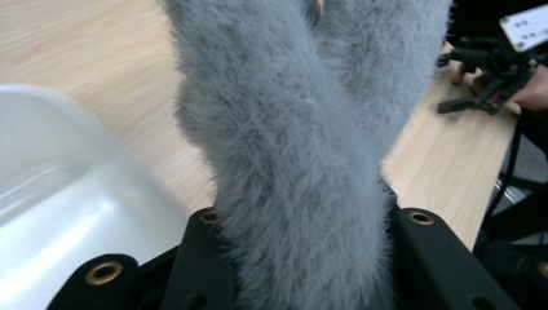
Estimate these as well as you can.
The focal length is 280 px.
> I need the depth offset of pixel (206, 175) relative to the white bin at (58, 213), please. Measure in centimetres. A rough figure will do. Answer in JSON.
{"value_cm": 5}
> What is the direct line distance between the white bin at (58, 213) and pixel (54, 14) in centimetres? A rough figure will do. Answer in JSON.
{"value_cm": 22}
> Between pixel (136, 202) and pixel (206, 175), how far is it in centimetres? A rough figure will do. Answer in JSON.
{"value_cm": 7}
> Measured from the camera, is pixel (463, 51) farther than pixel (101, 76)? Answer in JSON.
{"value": true}
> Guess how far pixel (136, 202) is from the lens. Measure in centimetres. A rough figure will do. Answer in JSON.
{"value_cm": 25}
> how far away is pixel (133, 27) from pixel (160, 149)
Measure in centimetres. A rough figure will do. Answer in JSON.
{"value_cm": 16}
